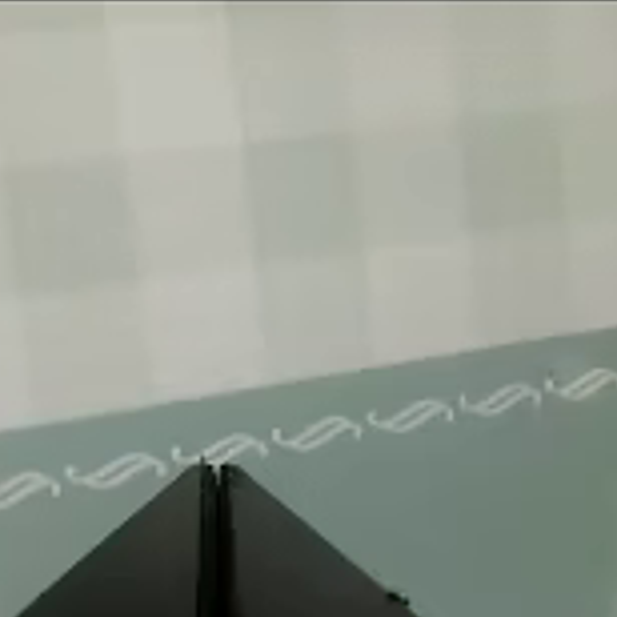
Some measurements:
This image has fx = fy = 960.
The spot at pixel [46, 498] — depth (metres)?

0.300 metres

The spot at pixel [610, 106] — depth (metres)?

0.361 metres

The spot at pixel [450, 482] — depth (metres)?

0.345 metres

